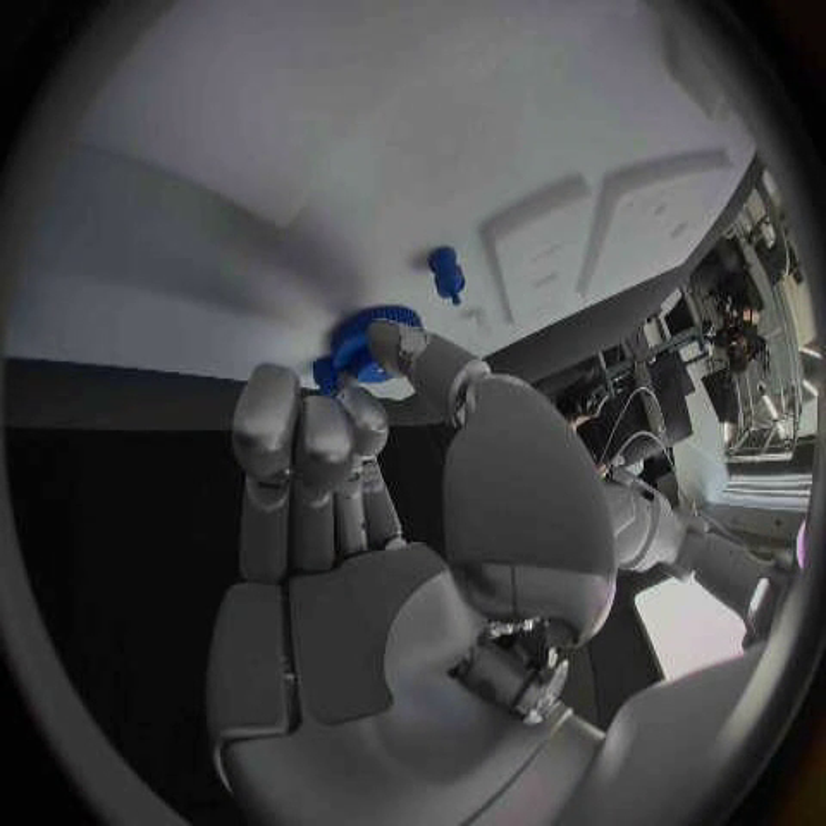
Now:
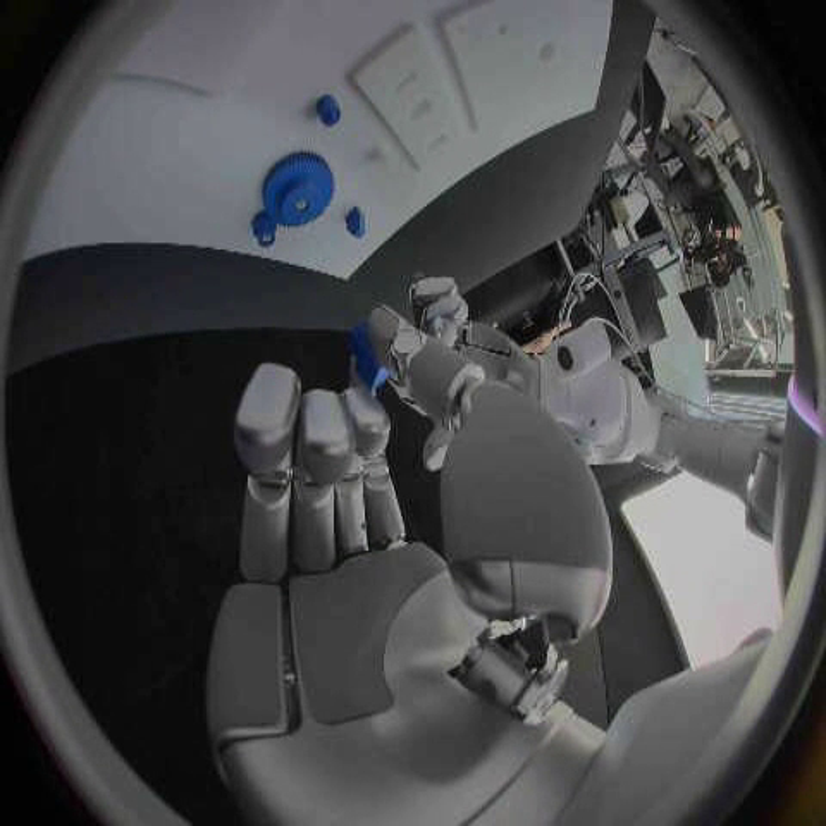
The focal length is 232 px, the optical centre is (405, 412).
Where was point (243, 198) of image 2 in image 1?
[307, 341]
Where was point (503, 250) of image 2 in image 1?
[552, 365]
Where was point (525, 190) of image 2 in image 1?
[593, 326]
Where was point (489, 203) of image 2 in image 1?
[557, 339]
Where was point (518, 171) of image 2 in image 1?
[594, 314]
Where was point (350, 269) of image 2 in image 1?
[407, 393]
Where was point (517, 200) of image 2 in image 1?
[581, 334]
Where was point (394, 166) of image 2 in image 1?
[489, 321]
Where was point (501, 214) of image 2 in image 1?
[563, 344]
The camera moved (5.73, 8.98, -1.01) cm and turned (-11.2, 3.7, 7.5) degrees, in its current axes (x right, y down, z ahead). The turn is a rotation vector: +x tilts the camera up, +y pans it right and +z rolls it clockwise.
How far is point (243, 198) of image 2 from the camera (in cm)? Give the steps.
In image 1: (307, 341)
Lens distortion: too large to triangulate
Estimated depth ≈ 13.0 cm
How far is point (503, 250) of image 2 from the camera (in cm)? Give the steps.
In image 1: (552, 365)
Lens distortion: too large to triangulate
Estimated depth ≈ 47.7 cm
